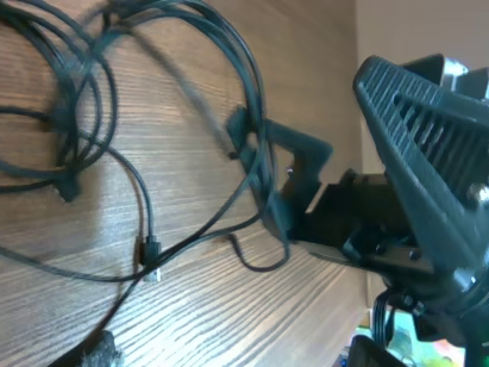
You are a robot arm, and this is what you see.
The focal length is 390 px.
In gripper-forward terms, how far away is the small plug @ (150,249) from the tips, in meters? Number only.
0.180
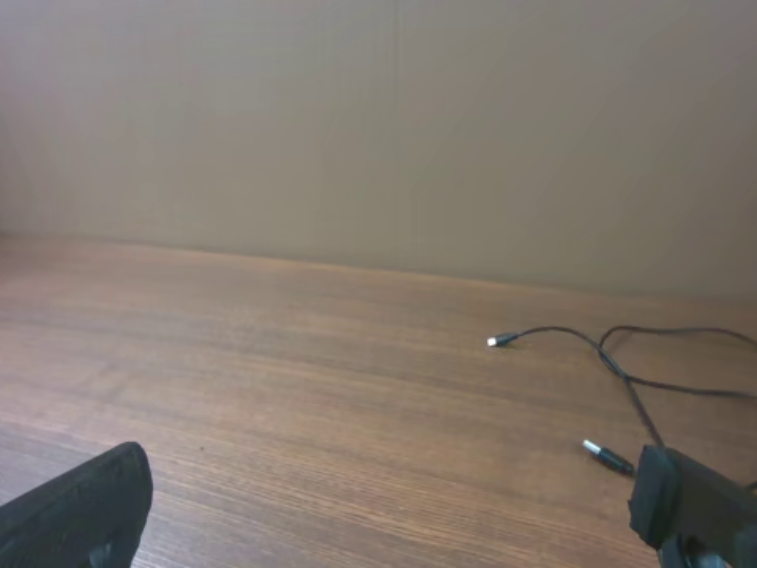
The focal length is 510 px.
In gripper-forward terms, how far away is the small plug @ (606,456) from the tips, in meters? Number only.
0.201
